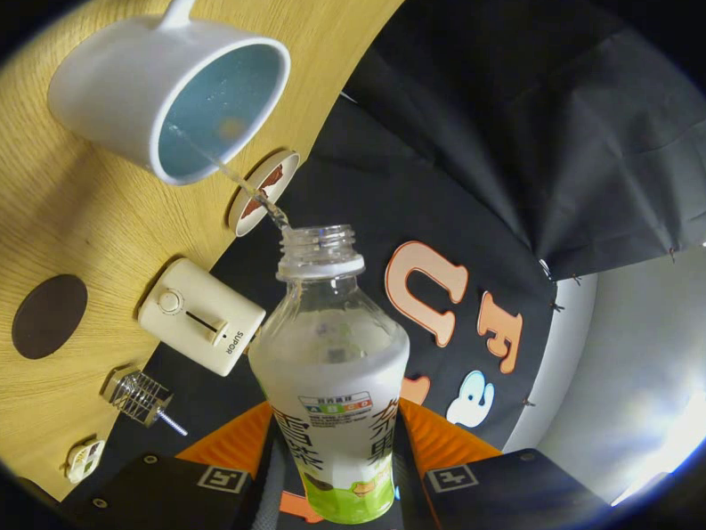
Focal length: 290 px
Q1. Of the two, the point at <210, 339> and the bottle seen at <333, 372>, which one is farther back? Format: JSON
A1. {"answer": "point at <210, 339>"}

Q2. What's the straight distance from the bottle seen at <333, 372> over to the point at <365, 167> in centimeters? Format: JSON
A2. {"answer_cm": 95.3}

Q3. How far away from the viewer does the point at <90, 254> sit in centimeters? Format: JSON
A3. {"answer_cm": 17.0}

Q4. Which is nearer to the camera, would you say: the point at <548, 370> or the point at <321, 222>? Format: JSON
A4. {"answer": "point at <321, 222>"}

